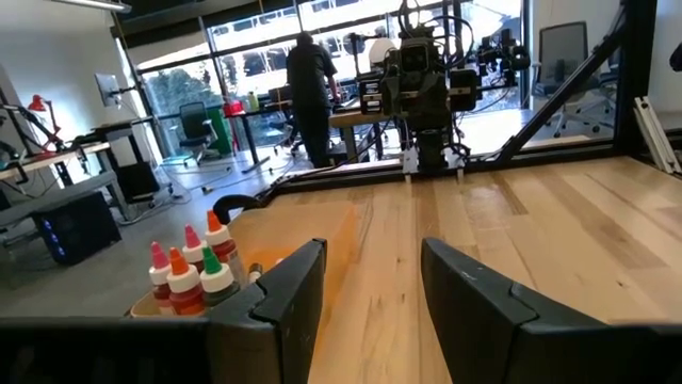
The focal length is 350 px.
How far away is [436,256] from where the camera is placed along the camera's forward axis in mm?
90

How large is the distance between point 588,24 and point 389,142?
99.58 inches

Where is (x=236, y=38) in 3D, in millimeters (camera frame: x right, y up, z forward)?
(-1405, 2050, 4503)

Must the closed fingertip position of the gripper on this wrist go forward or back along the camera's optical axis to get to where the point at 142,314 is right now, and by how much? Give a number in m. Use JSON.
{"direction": "forward", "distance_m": 0.227}

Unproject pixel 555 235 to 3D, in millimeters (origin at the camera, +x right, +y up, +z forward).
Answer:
(275, -52, 443)

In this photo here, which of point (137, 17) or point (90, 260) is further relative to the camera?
point (137, 17)

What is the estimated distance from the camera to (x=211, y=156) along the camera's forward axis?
519.8 cm

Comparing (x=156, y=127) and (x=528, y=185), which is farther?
(x=156, y=127)

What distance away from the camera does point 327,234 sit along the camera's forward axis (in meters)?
0.52

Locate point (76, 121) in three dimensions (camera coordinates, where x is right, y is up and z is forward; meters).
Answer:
(-3.020, 0.840, 3.861)

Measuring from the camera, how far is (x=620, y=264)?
0.37 meters

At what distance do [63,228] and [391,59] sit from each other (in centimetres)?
313.3

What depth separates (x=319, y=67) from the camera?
10.376ft

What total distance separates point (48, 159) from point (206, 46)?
8.320 ft

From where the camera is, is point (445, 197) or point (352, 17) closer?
point (445, 197)

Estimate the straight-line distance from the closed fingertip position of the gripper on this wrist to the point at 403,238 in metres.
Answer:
0.41

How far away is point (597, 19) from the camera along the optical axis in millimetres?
3560

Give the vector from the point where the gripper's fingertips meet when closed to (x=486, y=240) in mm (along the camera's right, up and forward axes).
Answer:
(183, -42, 354)

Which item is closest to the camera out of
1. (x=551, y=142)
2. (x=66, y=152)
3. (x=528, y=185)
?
(x=528, y=185)

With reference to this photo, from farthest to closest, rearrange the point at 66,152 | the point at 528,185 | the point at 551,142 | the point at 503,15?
1. the point at 503,15
2. the point at 66,152
3. the point at 551,142
4. the point at 528,185

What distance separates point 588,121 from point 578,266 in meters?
3.90

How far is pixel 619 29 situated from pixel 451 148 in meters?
0.34

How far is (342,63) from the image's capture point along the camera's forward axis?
4.11 metres

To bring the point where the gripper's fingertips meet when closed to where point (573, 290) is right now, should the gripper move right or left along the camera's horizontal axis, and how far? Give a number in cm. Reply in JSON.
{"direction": "right", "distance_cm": 22.2}

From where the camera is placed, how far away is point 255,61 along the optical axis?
14.809 ft

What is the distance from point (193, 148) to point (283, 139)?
1.43 metres

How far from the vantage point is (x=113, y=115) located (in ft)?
13.49
